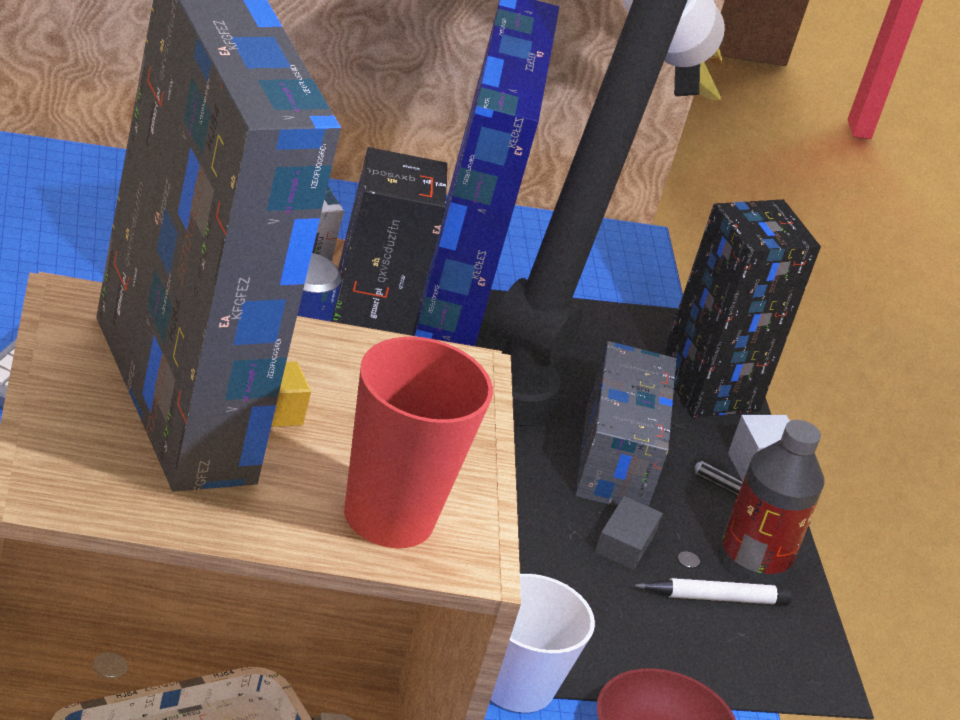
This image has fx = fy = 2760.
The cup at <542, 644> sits 2.17 m from the camera.
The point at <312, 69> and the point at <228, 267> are 1.07 m apart.
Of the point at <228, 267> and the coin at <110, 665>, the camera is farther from the coin at <110, 665>.
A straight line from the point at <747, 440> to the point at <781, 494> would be 0.16 m long.
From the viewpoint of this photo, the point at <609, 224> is 2.71 m away.
